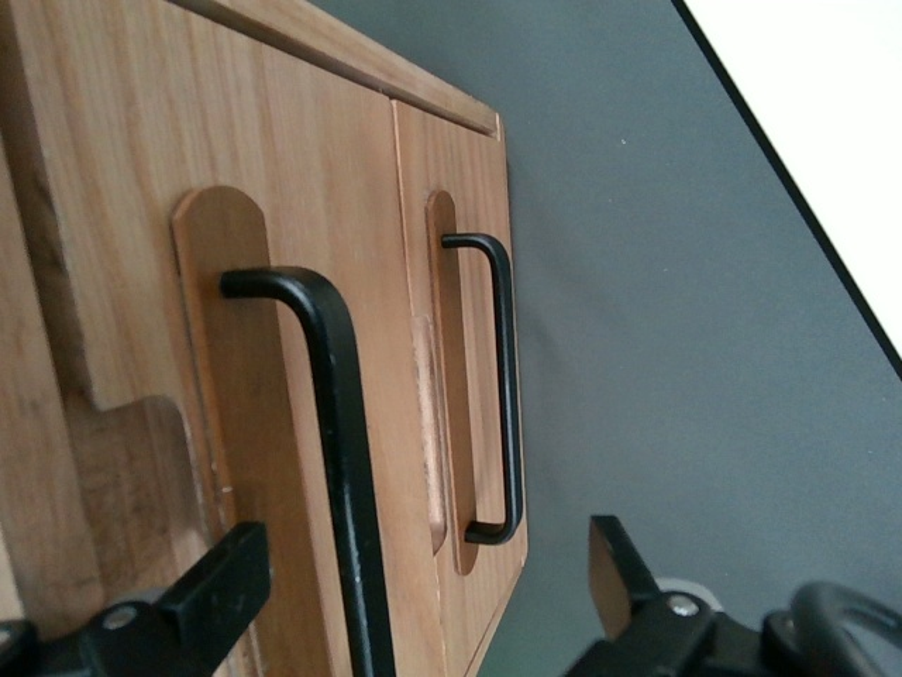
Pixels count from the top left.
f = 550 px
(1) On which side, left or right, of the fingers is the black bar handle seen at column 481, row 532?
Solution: right
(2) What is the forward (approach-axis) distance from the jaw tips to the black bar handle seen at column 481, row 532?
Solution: 13.9 cm
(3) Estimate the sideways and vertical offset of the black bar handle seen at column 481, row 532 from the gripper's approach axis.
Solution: 2.2 cm right and 7.3 cm down
